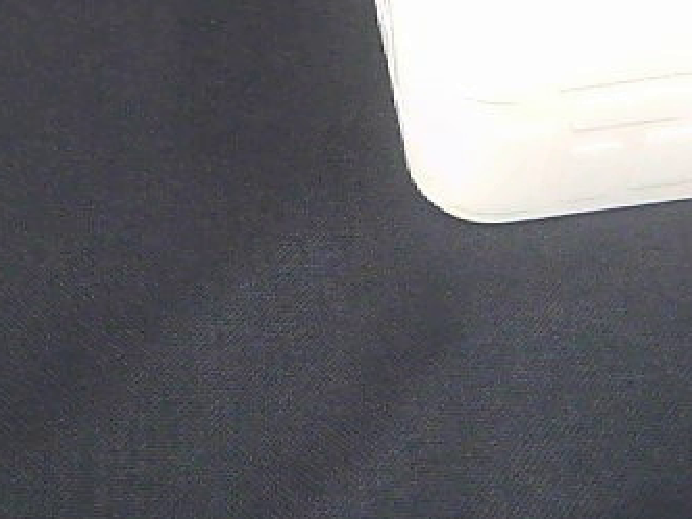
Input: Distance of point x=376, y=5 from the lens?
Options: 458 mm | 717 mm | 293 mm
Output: 458 mm
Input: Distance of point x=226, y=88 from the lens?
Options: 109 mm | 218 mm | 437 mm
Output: 437 mm
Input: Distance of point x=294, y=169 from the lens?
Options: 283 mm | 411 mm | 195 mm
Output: 411 mm
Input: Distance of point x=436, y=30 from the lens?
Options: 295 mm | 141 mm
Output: 295 mm
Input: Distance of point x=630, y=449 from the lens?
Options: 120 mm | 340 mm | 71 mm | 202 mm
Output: 340 mm
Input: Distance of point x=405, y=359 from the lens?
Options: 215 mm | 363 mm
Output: 363 mm
